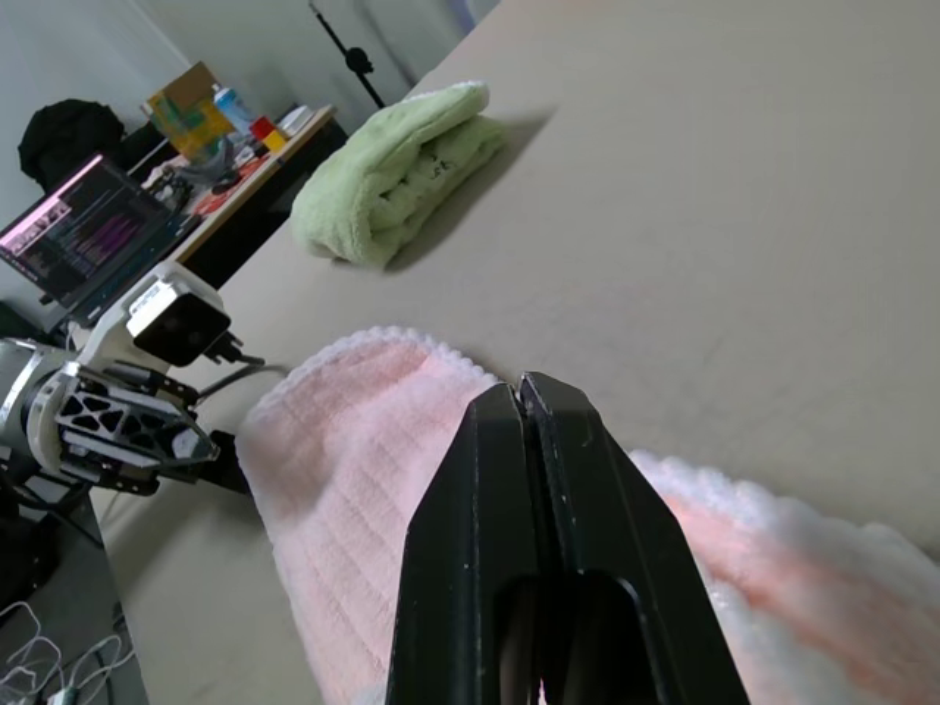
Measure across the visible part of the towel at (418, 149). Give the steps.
True span ≈ 17.5 cm
Edges: (316, 253), (484, 84)
Span in the image = √((484 − 316)² + (253 − 84)²) = 238 px
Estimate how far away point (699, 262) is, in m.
0.236
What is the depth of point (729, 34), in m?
0.348
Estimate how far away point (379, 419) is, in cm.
26.3
